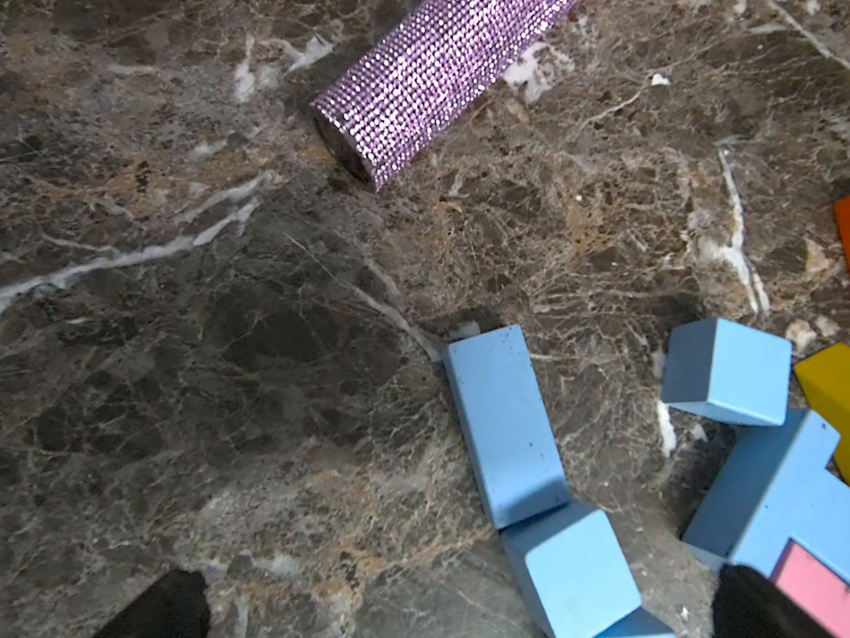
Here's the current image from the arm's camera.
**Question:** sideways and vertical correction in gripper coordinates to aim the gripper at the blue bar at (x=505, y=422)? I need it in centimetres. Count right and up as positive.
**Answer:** [1.9, -3.1]

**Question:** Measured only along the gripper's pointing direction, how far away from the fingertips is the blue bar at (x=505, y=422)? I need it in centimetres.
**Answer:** 8.0

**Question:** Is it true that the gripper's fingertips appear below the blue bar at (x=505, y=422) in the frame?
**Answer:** yes

